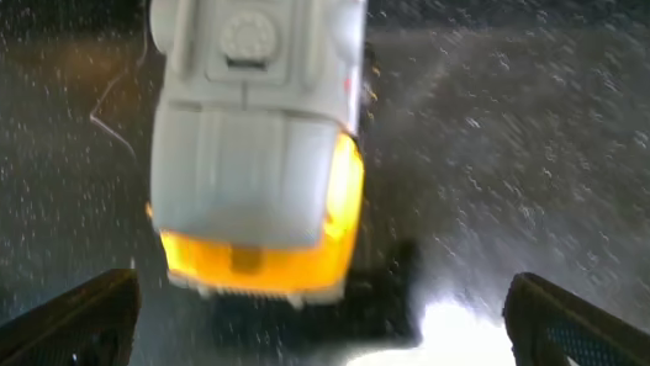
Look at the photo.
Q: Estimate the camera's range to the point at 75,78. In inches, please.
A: roughly 6.0 inches
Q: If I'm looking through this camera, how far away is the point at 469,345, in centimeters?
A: roughly 14.7 centimeters
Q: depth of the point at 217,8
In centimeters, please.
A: roughly 8.1 centimeters
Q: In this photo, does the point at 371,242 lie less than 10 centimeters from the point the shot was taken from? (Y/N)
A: N
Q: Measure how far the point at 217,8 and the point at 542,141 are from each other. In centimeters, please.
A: roughly 12.9 centimeters
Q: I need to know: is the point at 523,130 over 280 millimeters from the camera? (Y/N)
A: N
